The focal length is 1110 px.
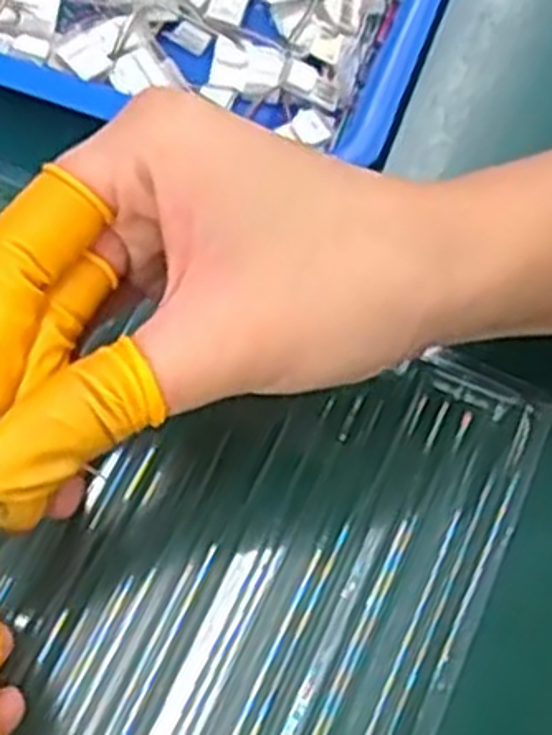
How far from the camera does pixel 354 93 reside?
343mm

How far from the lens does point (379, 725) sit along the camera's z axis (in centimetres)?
28.0

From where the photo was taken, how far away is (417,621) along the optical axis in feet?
0.981

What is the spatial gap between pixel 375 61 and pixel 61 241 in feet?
0.526

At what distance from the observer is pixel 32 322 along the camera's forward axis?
0.746ft

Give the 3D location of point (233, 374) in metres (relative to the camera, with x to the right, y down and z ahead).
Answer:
(-0.009, 0.001, 0.229)

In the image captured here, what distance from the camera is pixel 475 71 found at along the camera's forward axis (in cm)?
36.1

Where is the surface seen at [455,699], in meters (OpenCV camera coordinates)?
(0.044, 0.082, 0.281)

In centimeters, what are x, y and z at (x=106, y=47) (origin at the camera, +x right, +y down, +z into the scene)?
(-5.4, -10.2, 34.4)

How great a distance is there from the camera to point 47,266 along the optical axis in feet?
0.743

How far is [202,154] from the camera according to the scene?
8.96 inches

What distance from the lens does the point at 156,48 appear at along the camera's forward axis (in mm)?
347

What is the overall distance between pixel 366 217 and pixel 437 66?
0.147m

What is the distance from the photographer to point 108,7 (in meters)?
0.354

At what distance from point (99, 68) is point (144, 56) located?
0.016 m

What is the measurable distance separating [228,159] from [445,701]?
14.5 cm
